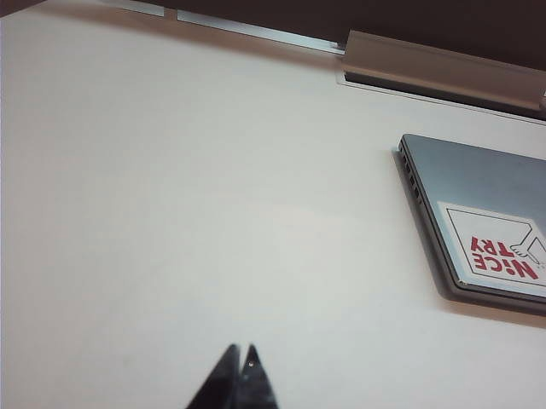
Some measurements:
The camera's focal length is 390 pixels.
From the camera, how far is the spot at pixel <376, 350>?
I'd estimate 9.5 inches.
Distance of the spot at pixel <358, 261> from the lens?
About 11.8 inches.
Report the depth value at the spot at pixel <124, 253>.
Roughly 10.4 inches.
